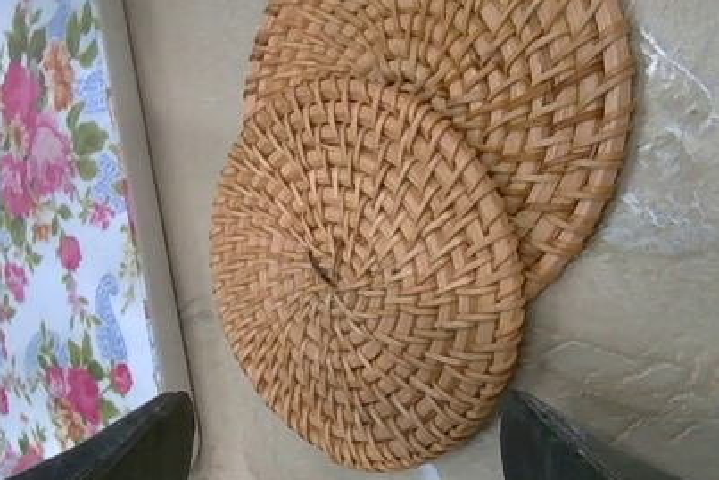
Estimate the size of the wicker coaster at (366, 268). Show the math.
Real size: about 9.6 cm
Edge pixels: (300, 88), (432, 457)
Apparent size = sqrt((432 - 300)^2 + (457 - 88)^2) = 392 px
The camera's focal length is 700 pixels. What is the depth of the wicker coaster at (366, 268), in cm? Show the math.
Distance = focal length * real size / apparent size = 700 * 9.6 / 392 = 17.1 cm
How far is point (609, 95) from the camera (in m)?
0.135
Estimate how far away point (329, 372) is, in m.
0.183
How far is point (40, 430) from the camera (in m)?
0.318
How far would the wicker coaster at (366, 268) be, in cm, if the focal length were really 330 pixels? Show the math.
Distance = focal length * real size / apparent size = 330 * 9.6 / 392 = 8.1 cm
